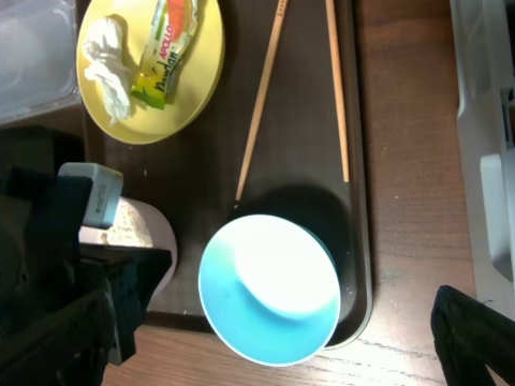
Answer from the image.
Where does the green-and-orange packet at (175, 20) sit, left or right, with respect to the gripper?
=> Left, as far as I can tell.
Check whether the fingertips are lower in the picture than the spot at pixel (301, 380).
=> No.
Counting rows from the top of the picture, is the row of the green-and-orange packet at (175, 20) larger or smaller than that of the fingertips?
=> The row number is smaller for the green-and-orange packet at (175, 20).
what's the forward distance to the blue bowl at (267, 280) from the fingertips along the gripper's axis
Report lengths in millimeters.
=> Close to 181 millimeters.
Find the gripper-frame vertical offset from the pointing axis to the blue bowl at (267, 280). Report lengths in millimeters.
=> Move the gripper 133 millimeters down.
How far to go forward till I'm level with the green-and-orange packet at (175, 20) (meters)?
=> Close to 0.303 meters.
